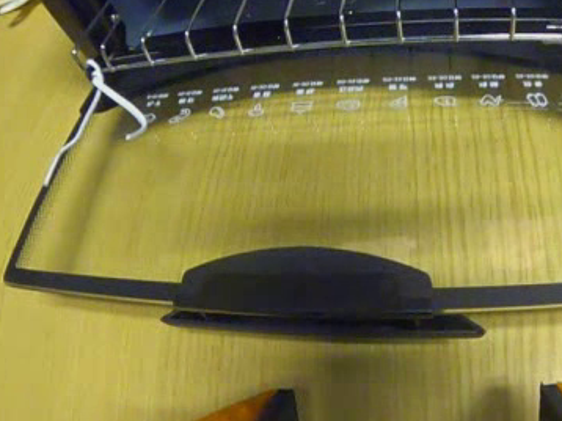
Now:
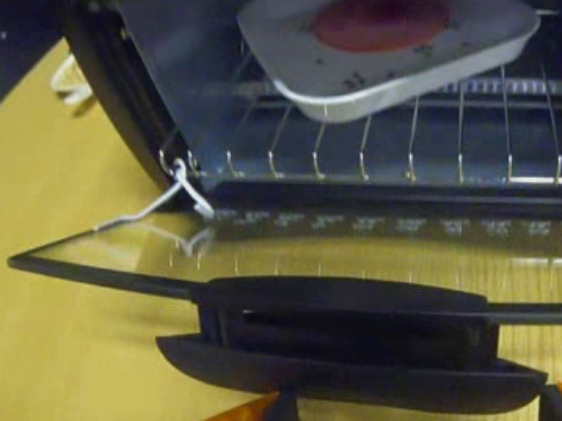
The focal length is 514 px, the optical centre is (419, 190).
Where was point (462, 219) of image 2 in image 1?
[406, 76]
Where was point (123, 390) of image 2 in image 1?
[62, 314]
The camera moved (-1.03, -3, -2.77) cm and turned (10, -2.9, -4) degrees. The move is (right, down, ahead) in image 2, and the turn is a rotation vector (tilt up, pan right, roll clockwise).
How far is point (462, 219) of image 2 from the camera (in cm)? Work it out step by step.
Match in image 1: (406, 76)
Lens distortion: too large to triangulate
Depth ≈ 27.2 cm
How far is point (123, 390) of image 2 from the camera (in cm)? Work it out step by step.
Match in image 1: (62, 314)
Lens distortion: too large to triangulate
Depth ≈ 21.7 cm
